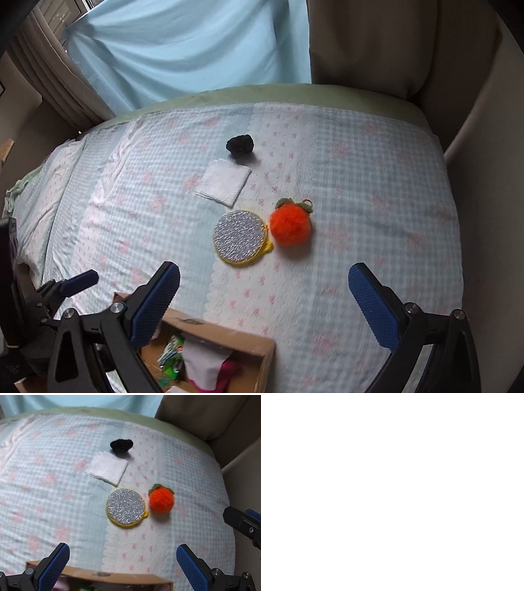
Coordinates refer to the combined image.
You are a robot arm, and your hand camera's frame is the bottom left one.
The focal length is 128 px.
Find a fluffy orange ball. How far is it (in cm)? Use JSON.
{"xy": [161, 500], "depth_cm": 32.6}
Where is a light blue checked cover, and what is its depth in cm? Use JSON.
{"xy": [20, 497], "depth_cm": 30.6}
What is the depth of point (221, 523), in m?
0.408
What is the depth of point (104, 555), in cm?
31.6
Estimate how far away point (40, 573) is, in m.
0.062
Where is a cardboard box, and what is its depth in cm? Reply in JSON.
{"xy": [156, 579], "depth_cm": 24.8}
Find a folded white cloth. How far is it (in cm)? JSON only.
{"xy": [107, 468], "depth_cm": 38.3}
